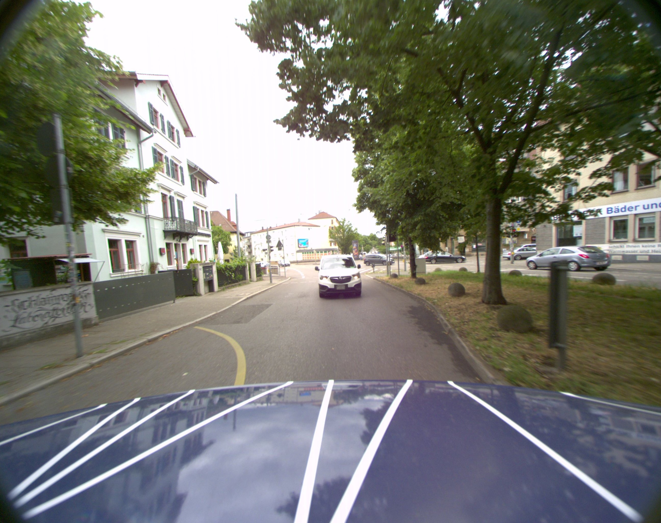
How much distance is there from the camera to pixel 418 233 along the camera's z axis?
9978 millimetres

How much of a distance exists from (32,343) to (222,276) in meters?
9.06

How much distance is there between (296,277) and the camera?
23926 millimetres

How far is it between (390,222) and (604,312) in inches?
391

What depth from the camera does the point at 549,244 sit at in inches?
783

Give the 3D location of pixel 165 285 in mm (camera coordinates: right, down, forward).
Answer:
(-6643, 857, 9271)

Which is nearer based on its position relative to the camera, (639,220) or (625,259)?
(625,259)

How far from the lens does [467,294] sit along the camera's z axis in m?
7.74

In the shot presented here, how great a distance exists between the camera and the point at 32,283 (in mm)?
8978

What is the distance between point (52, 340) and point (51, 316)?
0.57 m

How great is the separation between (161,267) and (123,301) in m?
9.06

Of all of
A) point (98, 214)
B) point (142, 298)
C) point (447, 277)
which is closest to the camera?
point (98, 214)

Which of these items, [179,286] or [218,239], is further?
[218,239]

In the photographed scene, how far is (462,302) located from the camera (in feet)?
22.3

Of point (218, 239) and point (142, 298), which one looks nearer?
point (142, 298)

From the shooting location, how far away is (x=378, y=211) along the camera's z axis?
1284 centimetres

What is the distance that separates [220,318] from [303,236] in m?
71.4

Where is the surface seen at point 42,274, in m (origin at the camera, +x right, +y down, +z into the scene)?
(-11.18, 0.40, 8.97)

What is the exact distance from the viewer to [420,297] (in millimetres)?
8453

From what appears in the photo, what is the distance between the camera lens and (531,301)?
581cm

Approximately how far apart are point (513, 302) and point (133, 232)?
18.4 m

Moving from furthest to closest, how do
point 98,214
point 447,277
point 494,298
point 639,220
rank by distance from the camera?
point 639,220
point 447,277
point 98,214
point 494,298

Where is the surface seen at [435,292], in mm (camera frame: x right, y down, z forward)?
(4006, 1065, 8923)
